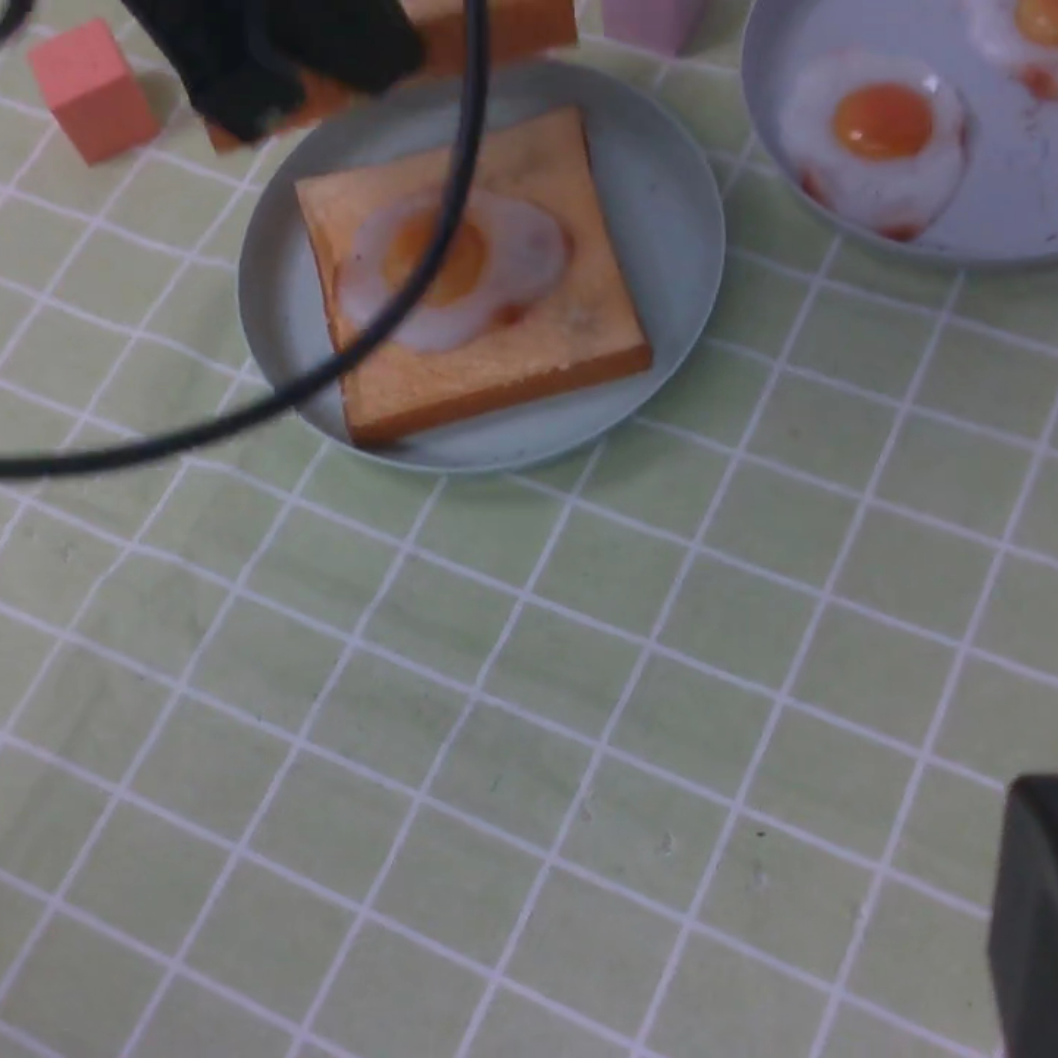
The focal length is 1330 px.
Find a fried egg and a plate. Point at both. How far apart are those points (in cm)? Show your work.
Fried egg: at (869, 112), depth ≈ 51.7 cm
Plate: at (654, 178), depth ≈ 52.7 cm
Difference across the image ≈ 8.5 cm
Depth difference = 52.7 - 51.7 = 1.0 cm
Distance = sqrt(difference across the image^2 + depth difference^2) = sqrt(8.5^2 + 1.0^2) = 8.6 cm
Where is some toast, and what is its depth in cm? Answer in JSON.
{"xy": [569, 347], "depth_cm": 48.5}
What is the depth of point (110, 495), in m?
0.513
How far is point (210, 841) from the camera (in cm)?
45.1
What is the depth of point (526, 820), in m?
0.439
